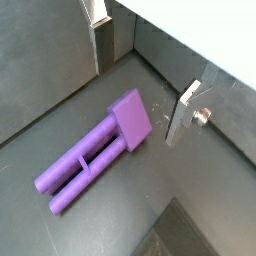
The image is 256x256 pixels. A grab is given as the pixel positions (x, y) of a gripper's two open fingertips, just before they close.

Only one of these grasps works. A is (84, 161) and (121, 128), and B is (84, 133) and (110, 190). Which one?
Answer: B

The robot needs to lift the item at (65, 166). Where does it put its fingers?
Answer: [[92, 124], [116, 167]]

